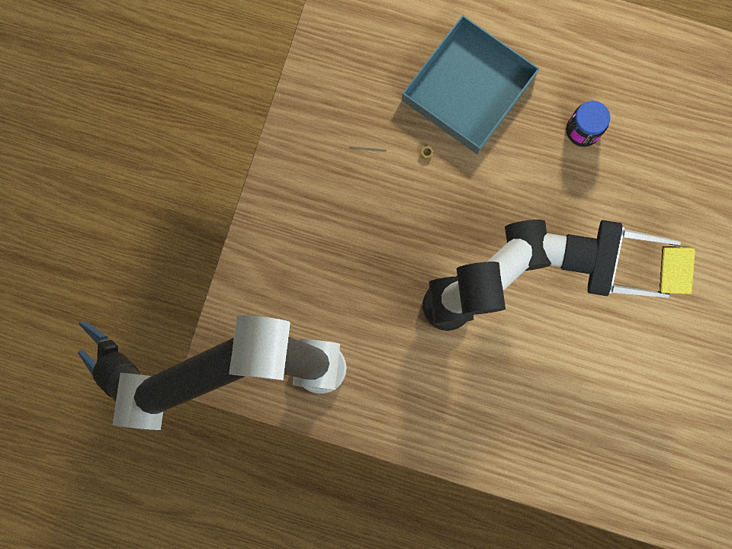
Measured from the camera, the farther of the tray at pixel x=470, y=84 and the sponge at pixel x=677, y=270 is the tray.
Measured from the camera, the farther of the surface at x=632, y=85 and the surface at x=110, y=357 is the surface at x=632, y=85.
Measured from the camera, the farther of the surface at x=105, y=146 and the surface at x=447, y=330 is the surface at x=105, y=146.
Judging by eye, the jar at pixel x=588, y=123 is 1.95 m from the camera.
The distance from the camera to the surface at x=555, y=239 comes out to 1.81 m.
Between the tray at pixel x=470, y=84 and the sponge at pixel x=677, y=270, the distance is 0.62 m.
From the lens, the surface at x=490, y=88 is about 2.06 m away.
